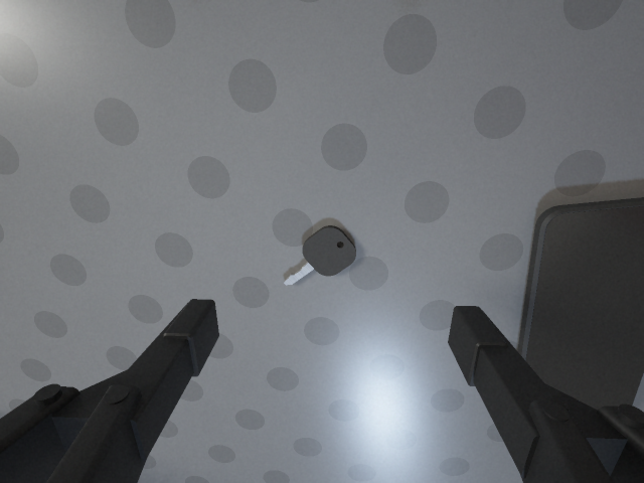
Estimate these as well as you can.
(1) I need the actual distance from the key @ 325,254 to the phone @ 587,301, not the on-screen one. I need it in centimeters. Round it. Format: JSON
Solution: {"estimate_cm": 15}
(2) I need the actual distance from pixel 333,172 to pixel 244,291, not the on-screen one. I need it in centimeters. Round it. Format: JSON
Solution: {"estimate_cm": 9}
(3) I need the actual distance from pixel 18,399 to pixel 135,269, not the on-screen one. I need it in centimeters. Round it. Format: JSON
Solution: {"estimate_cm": 18}
(4) I need the actual distance from pixel 106,70 to pixel 368,197, not the on-screen one. I need it in centimeters. Round it. Format: JSON
Solution: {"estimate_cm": 14}
(5) Please report the distance between the lens and the phone @ 587,301. I need it in centimeters. Round it. Format: JSON
Solution: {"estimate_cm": 18}
(6) Please tell me the depth of the key @ 325,254 as seen from the camera. I need it in centimeters. Round it. Format: JSON
Solution: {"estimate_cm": 19}
(7) How much depth separates pixel 106,70 from pixel 335,417? I need it in centimeters. Round it. Format: JSON
Solution: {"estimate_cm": 9}
(8) camera to pixel 135,269 distance pls
I need it in centimeters. Round it. Format: JSON
Solution: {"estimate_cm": 21}
